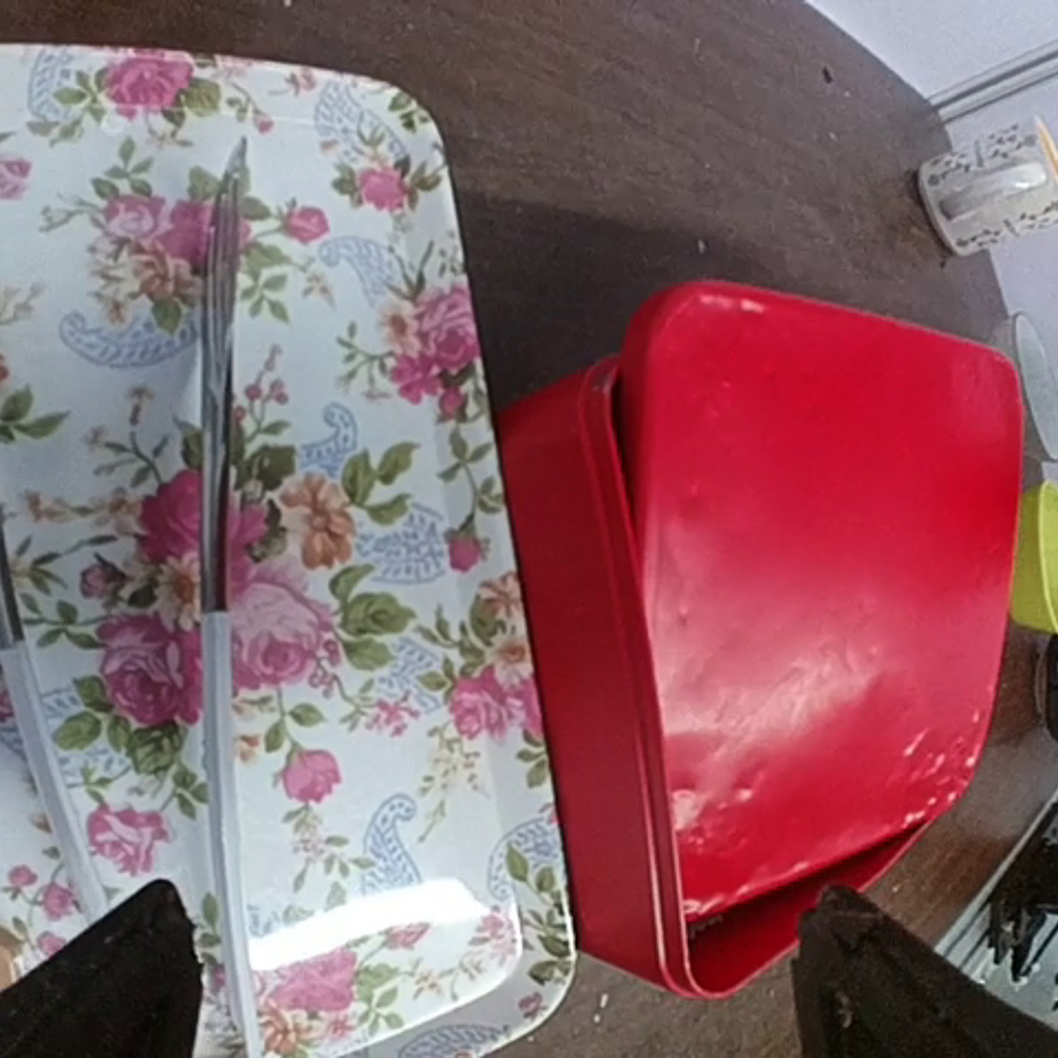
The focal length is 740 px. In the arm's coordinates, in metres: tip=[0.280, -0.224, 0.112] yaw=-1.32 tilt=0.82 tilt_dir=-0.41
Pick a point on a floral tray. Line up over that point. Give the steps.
Floral tray: pixel (406, 865)
Spot straight below the gripper: (284, 819)
Error right in the picture: about 0.035 m
Error up in the picture: about -0.015 m
Picture right, in the arm's axes = (cos(yaw), sin(yaw)) = (cos(-1.32), sin(-1.32)) = (0.248, -0.969)
Picture up, in the arm's axes = (-sin(yaw), cos(yaw)) = (0.969, 0.248)
Move = error right * picture right + error up * picture up = 0.035 * (0.248, -0.969) + (-0.015) * (0.969, 0.248) = (-0.006, -0.038) m
Goal = tip + move = (0.280, -0.224) + (-0.006, -0.038) = (0.274, -0.262) m
Distance to move = sqrt((-0.006)^2 + (-0.038)^2) = 0.038 m
Lined up before moving (within 0.02 m)? 0.038 >= 0.02, so no
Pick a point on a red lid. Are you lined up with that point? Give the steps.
Red lid: pixel (827, 452)
Spot straight below the gripper: (284, 819)
Error right in the picture: about 0.121 m
Error up in the picture: about 0.098 m
Picture right, in the arm's axes = (cos(yaw), sin(yaw)) = (cos(-1.32), sin(-1.32)) = (0.248, -0.969)
Picture up, in the arm's axes = (-sin(yaw), cos(yaw)) = (0.969, 0.248)
Move = error right * picture right + error up * picture up = 0.121 * (0.248, -0.969) + 0.098 * (0.969, 0.248) = (0.125, -0.093) m
Goal = tip + move = (0.280, -0.224) + (0.125, -0.093) = (0.405, -0.317) m
Distance to move = sqrt(0.125^2 + (-0.093)^2) = 0.156 m
Lined up (within 0.02 m)? 0.156 >= 0.02, so no
